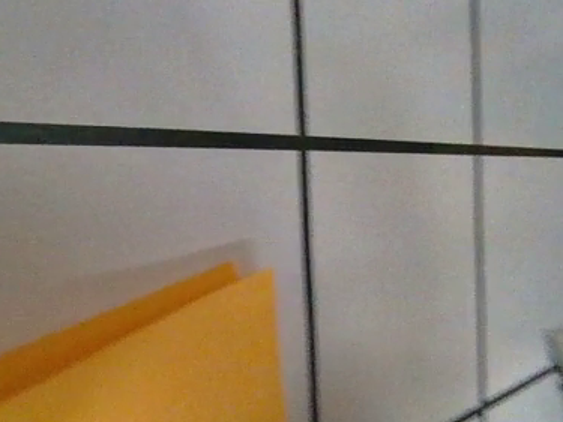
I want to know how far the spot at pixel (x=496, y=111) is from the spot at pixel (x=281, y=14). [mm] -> 123mm.
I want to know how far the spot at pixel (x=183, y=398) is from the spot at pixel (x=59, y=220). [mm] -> 50mm.
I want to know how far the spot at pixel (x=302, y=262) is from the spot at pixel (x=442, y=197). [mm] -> 77mm.
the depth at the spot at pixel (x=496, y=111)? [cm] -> 24.8cm.
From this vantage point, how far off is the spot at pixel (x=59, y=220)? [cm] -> 11.1cm.
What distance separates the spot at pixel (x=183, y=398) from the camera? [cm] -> 13.1cm.
